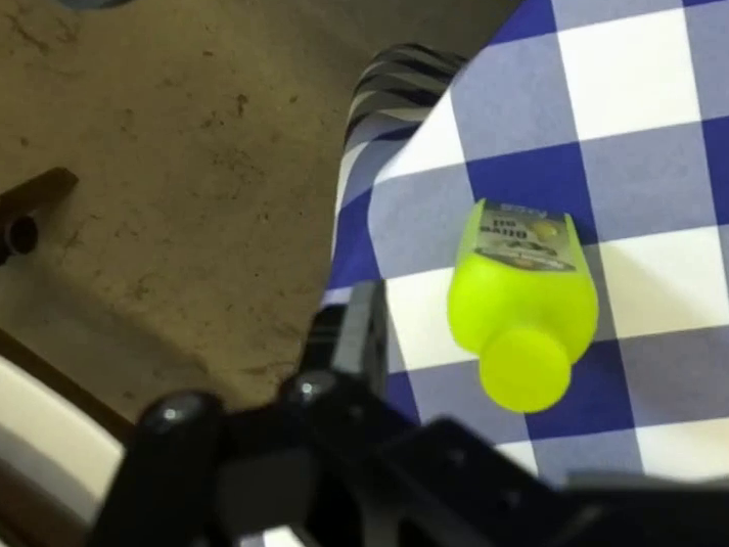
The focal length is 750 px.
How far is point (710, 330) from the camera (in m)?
0.290
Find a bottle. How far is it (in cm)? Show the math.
Position in the image: (522, 293)
Endpoints: (447, 296), (596, 323)
Apparent span = √((596 - 447)² + (323 - 296)²) = 151 px
True span ≈ 3.9 cm
Distance = focal length · true span / apparent span = 750 · 3.9 / 151 = 19.4 cm
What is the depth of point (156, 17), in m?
1.066
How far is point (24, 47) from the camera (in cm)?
109.9
